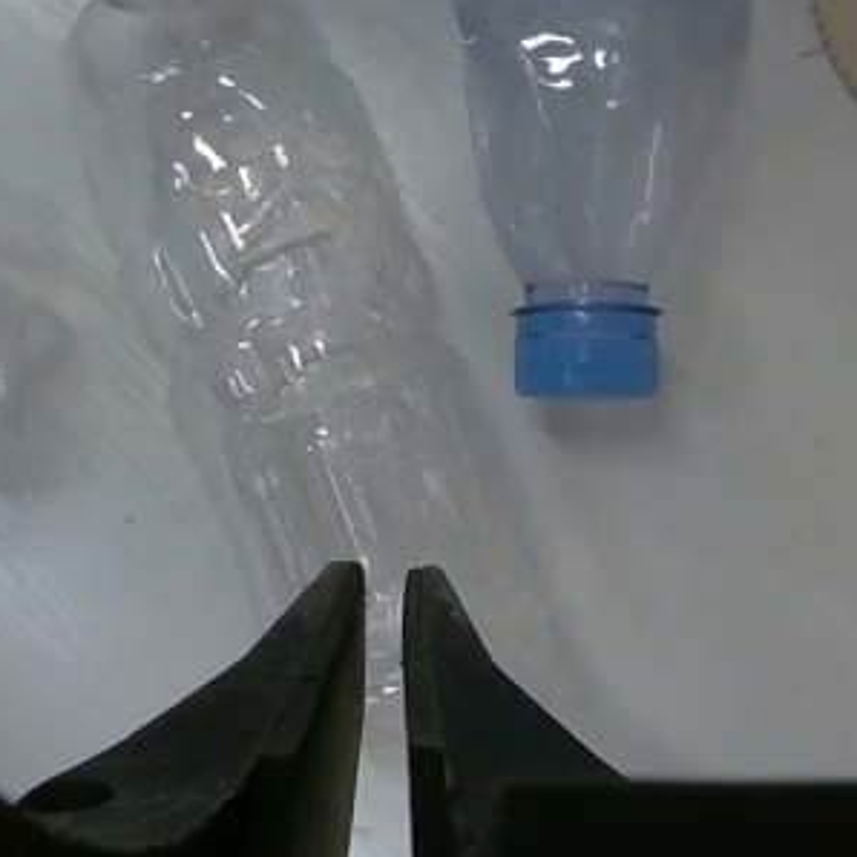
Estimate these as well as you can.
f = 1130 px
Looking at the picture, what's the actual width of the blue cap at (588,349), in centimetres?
Approx. 2.0 centimetres.
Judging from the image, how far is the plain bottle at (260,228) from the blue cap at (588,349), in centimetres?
Approx. 7.8 centimetres.
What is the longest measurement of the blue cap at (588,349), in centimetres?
Approx. 3.0 centimetres.
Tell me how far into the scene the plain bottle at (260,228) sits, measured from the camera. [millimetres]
Approx. 255 millimetres.
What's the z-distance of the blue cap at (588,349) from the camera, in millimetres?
Approx. 245 millimetres.
